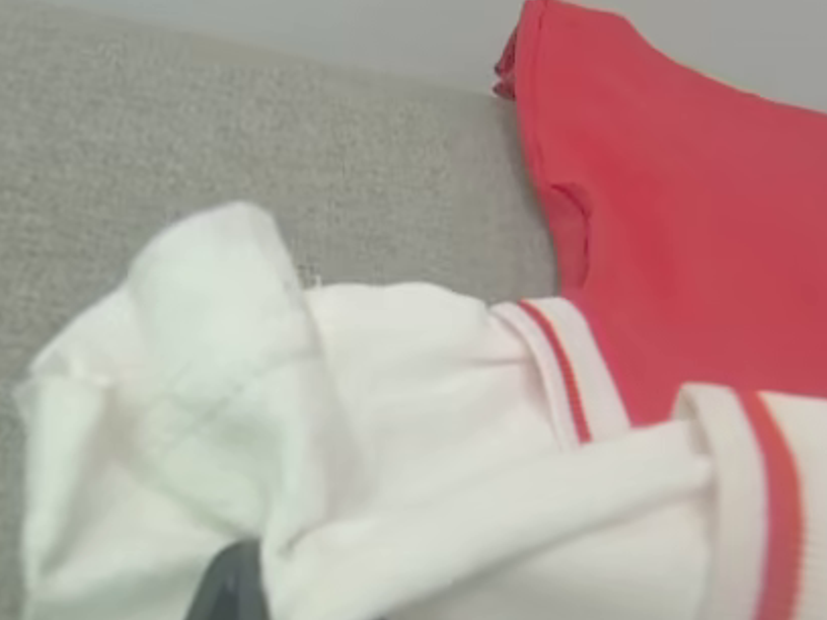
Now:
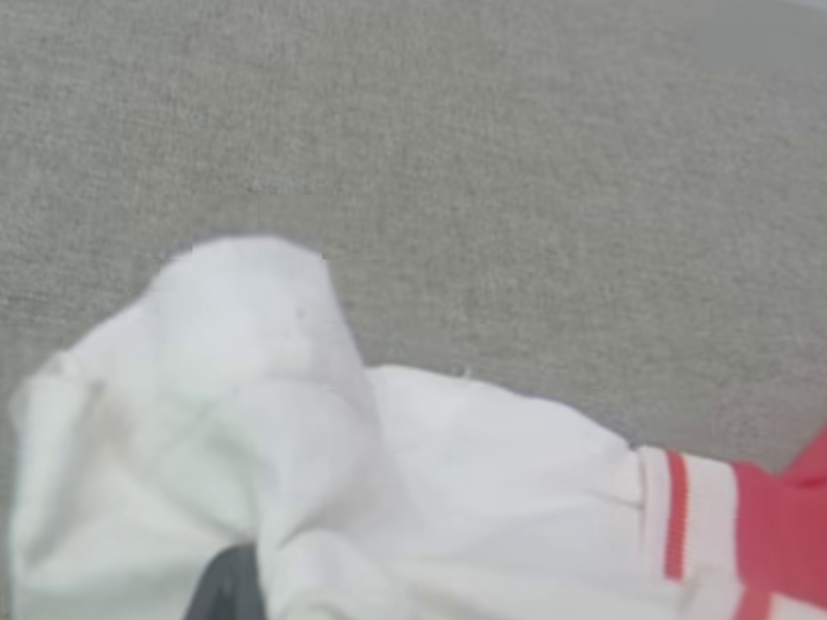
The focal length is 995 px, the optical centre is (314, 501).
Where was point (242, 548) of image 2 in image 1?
moved
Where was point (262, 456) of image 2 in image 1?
moved
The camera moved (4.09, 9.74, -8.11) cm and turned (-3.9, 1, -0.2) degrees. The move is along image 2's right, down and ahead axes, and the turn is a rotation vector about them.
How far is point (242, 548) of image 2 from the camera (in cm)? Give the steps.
Same point in image 1: it moved, so can't triangulate
Depth by eye ≈ 9.8 cm
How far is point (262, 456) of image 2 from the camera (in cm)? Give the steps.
Same point in image 1: it moved, so can't triangulate
Depth by eye ≈ 10.2 cm
